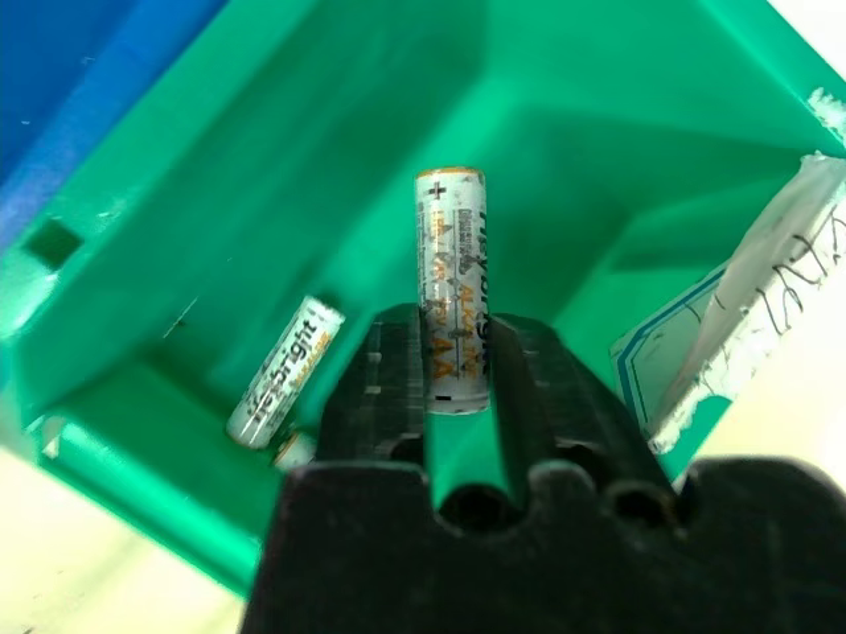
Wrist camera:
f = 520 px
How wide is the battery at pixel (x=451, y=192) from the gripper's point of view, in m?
~0.015 metres.
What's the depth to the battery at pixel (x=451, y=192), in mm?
~112 millimetres.
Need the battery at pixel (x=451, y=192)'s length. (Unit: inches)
~2.1 inches.
